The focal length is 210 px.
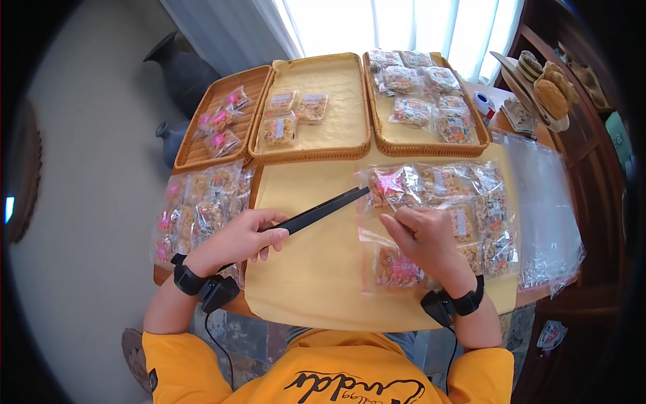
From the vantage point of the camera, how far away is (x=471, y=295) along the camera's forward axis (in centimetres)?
20.9

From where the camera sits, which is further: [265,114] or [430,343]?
[430,343]

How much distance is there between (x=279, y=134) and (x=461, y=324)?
47.9 centimetres

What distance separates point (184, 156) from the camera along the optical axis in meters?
0.483

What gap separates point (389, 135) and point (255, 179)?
0.957 feet

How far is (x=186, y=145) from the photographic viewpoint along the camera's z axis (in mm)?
484

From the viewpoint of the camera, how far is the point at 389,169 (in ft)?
1.151

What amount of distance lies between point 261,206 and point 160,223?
27.4 cm

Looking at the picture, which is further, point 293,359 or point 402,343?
point 402,343

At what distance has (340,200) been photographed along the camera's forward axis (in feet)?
1.066

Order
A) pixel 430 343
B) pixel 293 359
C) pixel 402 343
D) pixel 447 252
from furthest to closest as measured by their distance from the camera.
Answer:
1. pixel 430 343
2. pixel 402 343
3. pixel 293 359
4. pixel 447 252

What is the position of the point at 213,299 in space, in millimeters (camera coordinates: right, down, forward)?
(-147, 125, 230)

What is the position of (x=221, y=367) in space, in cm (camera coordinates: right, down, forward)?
(-62.2, 98.5, 85.9)

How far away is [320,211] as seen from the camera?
316mm

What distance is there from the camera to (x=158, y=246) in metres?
0.372

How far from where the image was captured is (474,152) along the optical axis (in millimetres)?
325

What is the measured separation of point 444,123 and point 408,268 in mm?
283

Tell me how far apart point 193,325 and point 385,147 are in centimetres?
143.5

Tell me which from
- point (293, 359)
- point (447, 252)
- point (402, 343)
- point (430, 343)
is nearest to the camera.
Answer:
point (447, 252)

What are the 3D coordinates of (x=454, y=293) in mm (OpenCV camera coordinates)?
(179, 118, 221)

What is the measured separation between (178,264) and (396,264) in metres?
0.311

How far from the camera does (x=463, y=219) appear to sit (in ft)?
0.959

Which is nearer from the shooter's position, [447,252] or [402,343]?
[447,252]
